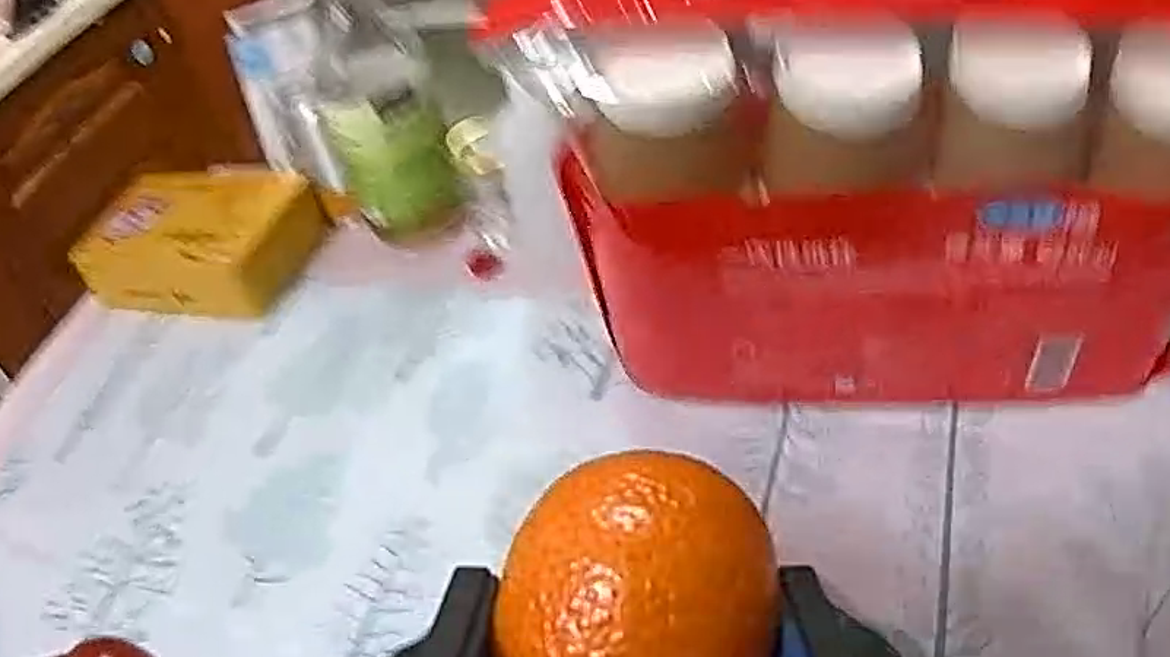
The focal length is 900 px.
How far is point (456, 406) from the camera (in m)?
0.478
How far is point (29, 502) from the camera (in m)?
0.472
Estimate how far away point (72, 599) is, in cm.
41.7
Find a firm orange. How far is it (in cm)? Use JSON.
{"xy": [637, 611], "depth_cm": 10.5}
